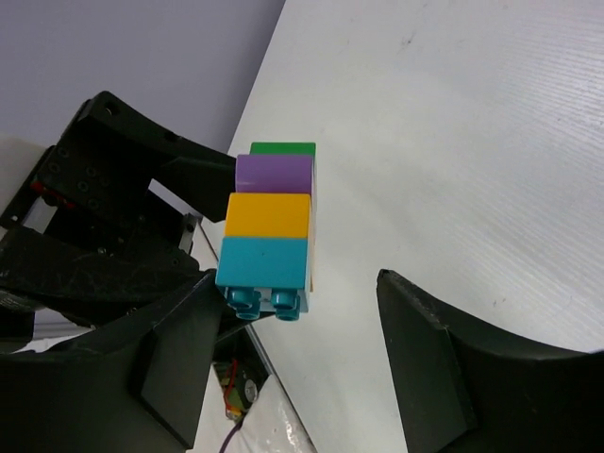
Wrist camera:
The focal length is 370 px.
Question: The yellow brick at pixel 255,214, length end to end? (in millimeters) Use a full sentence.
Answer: The true length of the yellow brick at pixel 255,214, not its pixel size, is 32mm.

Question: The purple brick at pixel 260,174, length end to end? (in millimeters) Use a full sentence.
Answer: The true length of the purple brick at pixel 260,174, not its pixel size, is 32mm.

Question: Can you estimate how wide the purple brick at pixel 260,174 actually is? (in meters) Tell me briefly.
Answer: For the purple brick at pixel 260,174, the width is 0.016m.

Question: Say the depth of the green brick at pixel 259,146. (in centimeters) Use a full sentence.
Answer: Along the camera's viewing axis, the green brick at pixel 259,146 is 18.0cm out.

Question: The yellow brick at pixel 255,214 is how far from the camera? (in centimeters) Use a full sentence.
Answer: The estimated depth of the yellow brick at pixel 255,214 from the camera is 14.3cm.

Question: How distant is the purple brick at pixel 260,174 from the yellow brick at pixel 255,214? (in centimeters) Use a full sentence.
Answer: The real-world distance between the yellow brick at pixel 255,214 and the purple brick at pixel 260,174 is approximately 2.1cm.

